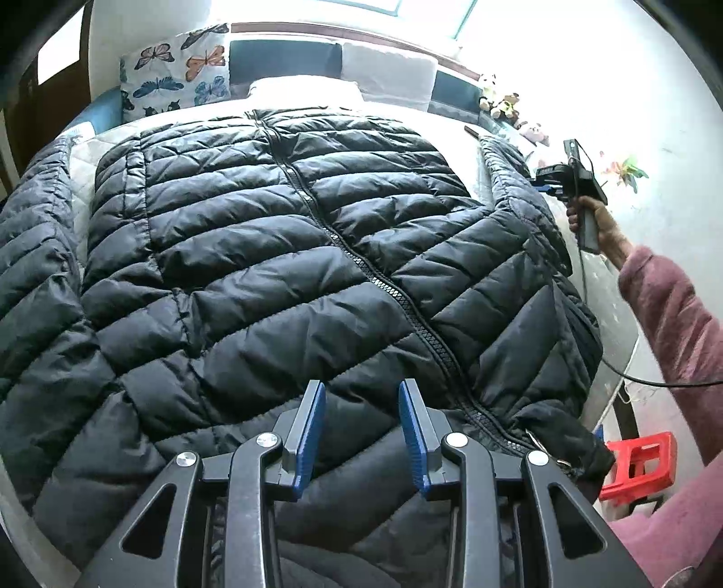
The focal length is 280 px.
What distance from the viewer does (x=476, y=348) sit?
19.3 cm

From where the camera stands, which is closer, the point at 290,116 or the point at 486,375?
the point at 486,375

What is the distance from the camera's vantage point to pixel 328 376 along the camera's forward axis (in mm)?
159

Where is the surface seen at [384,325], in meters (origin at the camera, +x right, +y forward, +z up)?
(0.014, 0.183, -0.010)

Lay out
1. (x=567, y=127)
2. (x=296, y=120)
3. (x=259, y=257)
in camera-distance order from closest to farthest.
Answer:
(x=259, y=257), (x=296, y=120), (x=567, y=127)

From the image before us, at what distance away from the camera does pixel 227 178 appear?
21.8cm

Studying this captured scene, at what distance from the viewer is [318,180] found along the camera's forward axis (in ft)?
0.850

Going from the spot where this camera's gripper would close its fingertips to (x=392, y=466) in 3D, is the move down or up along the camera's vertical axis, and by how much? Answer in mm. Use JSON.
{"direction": "down", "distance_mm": 54}

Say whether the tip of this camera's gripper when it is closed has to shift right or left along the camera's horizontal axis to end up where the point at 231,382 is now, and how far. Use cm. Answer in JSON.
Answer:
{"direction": "left", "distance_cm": 7.3}

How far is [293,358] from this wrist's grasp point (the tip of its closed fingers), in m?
0.048

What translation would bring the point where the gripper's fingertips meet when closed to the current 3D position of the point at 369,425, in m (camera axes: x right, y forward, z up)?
(0.004, 0.022, -0.033)

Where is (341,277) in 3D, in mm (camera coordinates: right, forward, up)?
(-15, 196, 23)

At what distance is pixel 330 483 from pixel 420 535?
0.202 feet

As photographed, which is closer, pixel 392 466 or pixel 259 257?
pixel 392 466

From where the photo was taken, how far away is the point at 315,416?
94 mm

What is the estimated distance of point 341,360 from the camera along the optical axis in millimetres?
165

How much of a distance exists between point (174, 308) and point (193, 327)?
0.020 meters

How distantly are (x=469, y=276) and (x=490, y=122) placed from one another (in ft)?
7.708

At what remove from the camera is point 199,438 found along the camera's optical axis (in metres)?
0.117

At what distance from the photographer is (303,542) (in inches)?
4.23

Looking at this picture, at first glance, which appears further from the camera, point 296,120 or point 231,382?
point 296,120

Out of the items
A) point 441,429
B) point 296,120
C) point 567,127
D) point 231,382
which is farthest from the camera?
point 567,127

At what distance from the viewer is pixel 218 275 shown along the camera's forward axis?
0.558 ft

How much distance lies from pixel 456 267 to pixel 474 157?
1.382ft

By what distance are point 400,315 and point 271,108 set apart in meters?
0.388

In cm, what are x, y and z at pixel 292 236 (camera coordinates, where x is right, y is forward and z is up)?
(-5.5, 20.4, 5.7)

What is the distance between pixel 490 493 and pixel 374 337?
131 mm
